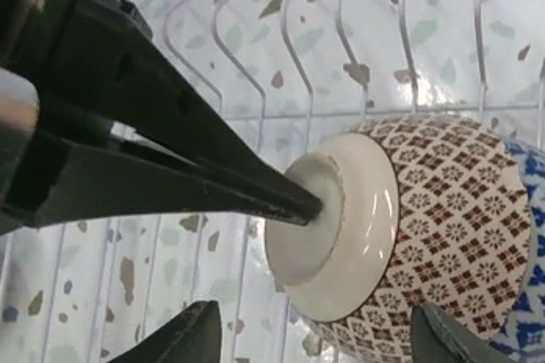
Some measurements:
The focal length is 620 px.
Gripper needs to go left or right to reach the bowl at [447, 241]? Should be right.
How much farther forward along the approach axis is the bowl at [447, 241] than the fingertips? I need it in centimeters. Something like 5.6 centimeters.
